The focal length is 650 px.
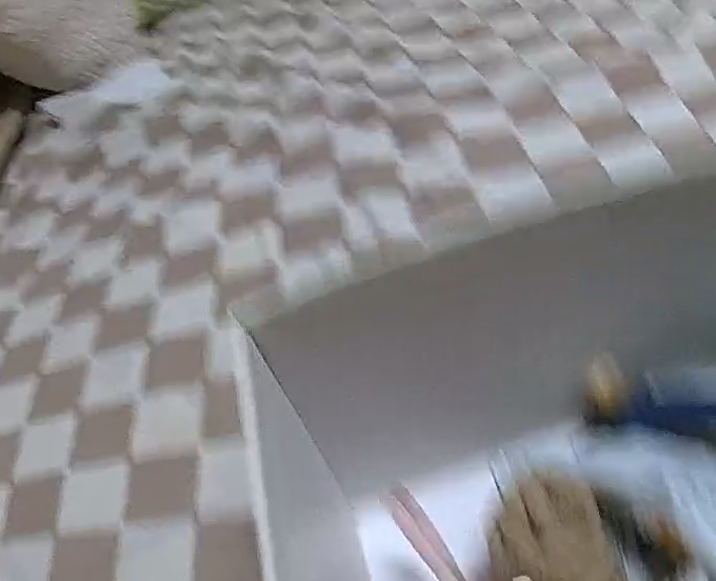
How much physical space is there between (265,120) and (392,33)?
6.22 inches

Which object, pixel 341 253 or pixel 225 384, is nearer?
pixel 225 384

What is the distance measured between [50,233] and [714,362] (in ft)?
1.52

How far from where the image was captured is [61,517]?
0.928 feet

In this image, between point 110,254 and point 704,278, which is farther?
point 110,254

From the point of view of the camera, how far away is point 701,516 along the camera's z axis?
17.8 cm

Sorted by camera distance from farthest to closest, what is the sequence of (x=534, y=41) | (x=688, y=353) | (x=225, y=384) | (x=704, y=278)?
1. (x=534, y=41)
2. (x=225, y=384)
3. (x=688, y=353)
4. (x=704, y=278)

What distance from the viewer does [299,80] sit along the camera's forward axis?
0.52m

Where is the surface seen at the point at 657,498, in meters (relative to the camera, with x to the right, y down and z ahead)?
(0.100, 0.060, 0.189)

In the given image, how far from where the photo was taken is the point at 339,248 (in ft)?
1.20

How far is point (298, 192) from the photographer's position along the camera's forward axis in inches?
16.15

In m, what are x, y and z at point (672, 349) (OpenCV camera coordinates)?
(0.122, 0.015, 0.232)

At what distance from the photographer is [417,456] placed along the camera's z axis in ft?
0.79

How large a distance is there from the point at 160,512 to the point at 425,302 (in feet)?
0.54

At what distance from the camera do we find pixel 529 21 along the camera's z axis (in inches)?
19.95

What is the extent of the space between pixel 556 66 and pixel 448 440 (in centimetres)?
32.5

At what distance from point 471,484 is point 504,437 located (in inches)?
0.93

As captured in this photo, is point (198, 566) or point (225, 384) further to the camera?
point (225, 384)

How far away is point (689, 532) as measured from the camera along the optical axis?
17.5 centimetres

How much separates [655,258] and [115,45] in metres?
0.63

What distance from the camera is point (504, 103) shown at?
42.4 cm

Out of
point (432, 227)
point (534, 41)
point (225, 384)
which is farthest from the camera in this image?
point (534, 41)

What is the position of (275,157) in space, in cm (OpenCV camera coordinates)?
(-5.4, -9.4, 44.5)
